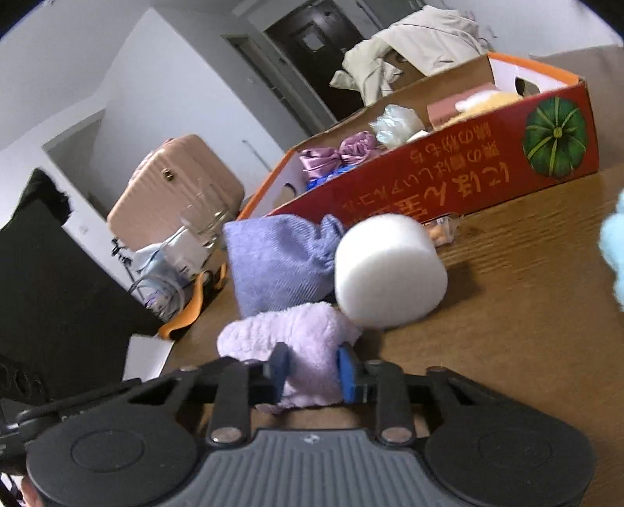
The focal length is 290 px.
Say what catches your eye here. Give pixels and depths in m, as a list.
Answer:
- white foam roll (388, 271): 0.138 m

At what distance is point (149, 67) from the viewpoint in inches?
77.97

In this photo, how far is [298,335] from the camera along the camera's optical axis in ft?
0.469

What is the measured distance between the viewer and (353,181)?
0.190 meters

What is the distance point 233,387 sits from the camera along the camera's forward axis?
0.079m

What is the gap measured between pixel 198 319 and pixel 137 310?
0.422 feet

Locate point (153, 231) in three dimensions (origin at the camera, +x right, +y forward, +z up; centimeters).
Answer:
(-36.0, 57.9, 11.4)

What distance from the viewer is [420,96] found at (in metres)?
0.301

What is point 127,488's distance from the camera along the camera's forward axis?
0.034 metres

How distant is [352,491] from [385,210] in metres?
0.192

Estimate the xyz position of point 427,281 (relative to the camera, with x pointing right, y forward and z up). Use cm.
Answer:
(5.9, 14.1, 0.0)

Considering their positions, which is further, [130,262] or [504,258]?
[130,262]

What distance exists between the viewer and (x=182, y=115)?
7.823 ft

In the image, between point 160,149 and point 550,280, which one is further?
point 160,149

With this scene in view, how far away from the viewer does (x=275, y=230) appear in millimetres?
218

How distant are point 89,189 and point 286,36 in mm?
3789

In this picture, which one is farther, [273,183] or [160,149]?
[160,149]

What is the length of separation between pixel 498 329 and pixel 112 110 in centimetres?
388.0
